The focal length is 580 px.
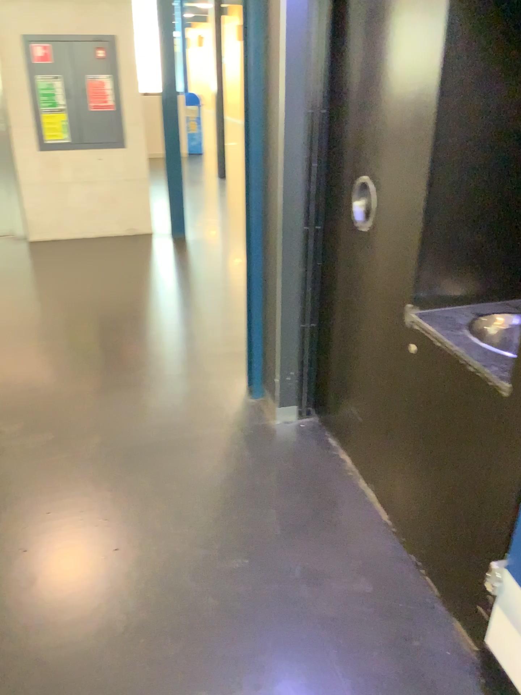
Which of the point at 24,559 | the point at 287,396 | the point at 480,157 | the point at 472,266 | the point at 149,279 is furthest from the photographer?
the point at 149,279

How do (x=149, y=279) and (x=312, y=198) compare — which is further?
(x=149, y=279)

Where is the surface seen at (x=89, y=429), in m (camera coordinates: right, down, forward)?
(-0.80, 0.42, 2.73)

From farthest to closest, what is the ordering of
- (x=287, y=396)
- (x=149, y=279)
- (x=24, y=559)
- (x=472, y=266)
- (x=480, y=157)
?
(x=149, y=279) > (x=287, y=396) > (x=24, y=559) > (x=472, y=266) > (x=480, y=157)

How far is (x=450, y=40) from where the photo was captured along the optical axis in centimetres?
153

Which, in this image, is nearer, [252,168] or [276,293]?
[252,168]

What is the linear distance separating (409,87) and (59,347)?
8.51 feet

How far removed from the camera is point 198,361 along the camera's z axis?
3359mm

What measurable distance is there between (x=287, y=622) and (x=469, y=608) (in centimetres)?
55

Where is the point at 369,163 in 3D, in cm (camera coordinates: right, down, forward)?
(39, -62, 204)

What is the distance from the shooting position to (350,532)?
2.13m

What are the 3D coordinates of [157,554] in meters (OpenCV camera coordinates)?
(-0.36, 0.75, 2.03)

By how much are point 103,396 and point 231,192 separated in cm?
123

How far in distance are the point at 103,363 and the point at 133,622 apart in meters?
1.78

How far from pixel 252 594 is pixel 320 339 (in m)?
1.20

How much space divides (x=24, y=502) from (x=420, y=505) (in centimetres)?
150

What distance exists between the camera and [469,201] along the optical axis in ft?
5.67

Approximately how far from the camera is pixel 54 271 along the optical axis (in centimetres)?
480

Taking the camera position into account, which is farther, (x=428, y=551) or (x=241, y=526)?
(x=241, y=526)

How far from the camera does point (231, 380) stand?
3152mm

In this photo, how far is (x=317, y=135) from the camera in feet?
7.56

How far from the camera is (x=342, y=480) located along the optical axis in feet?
7.86

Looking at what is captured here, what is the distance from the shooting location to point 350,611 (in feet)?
5.97
